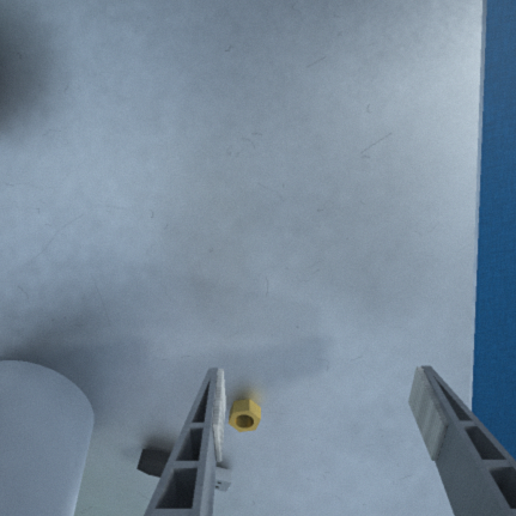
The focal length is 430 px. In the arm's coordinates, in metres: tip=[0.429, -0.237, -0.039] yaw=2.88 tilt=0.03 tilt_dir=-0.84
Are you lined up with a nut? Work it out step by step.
Nut: at (244, 420)
Where the gripper would land: (310, 337)
Error right in the image ≈ -0.028 m
Error up in the image ≈ -0.046 m
Image right, in the arm's axes = (cos(yaw), sin(yaw)) = (cos(2.88), sin(2.88)) = (-0.966, 0.259)
Image up, in the arm's axes = (-sin(yaw), cos(yaw)) = (-0.259, -0.966)
Move = error right × image right + error up × image up = -0.028 × (-0.966, 0.259) + (-0.046) × (-0.259, -0.966) = (0.039, 0.037) m
Goal = tip + move = (0.429, -0.237) + (0.039, 0.037) = (0.468, -0.200) m
Length of the move = √(0.039² + 0.037²) = 0.054 m
Lined up (within 0.02 m)? 0.054 ≥ 0.02, so no
